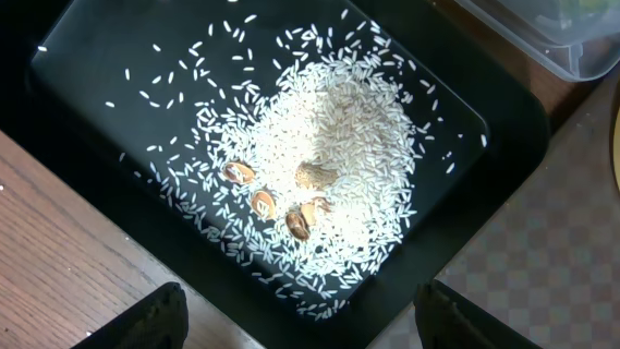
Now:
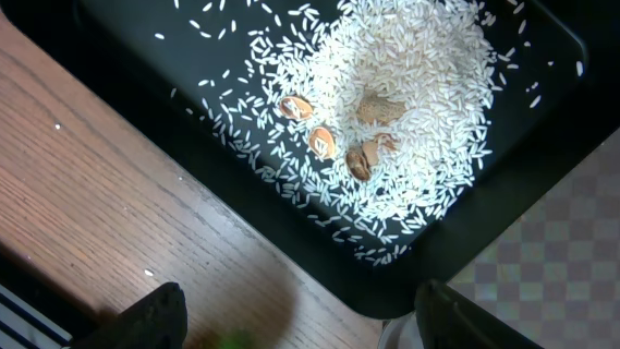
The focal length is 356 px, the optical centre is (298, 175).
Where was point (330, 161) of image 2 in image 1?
[272, 222]
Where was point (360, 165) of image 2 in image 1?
[299, 225]
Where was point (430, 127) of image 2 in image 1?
[361, 191]
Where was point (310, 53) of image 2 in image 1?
[251, 124]
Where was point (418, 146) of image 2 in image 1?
[351, 208]
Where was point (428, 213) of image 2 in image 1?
[364, 268]
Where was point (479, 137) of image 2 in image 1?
[405, 199]
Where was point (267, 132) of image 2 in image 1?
[212, 194]
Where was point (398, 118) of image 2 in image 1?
[331, 183]
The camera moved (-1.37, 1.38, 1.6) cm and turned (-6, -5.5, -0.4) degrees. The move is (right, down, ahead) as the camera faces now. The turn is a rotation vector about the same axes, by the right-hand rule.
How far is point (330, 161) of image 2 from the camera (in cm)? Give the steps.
Same point in image 1: (272, 222)
Lens distortion: small
With the camera's turn undone = (272, 222) rotated by (6, 5.5, 0.4) degrees = (306, 184)
Disparity in x = 306 - 330 = -24 px
Pixels from centre = 306 - 298 = 8 px
Depth = (focal length * move right - pixels from centre * move ahead) / disparity = (356 * (-1.37) - 8 * 1.6) / (-24) = (-487.72 - 12.8) / (-24) = -500.52 / (-24) = 20.9 cm
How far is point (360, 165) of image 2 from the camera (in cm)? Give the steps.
Same point in image 1: (299, 225)
Lens distortion: small
With the camera's turn undone = (299, 225) rotated by (6, 5.5, 0.4) degrees = (333, 188)
Disparity in x = 333 - 360 = -27 px
Pixels from centre = 333 - 298 = 35 px
Depth = (focal length * move right - pixels from centre * move ahead) / disparity = (356 * (-1.37) - 35 * 1.6) / (-27) = (-487.72 - 56) / (-27) = -543.72 / (-27) = 20.1 cm
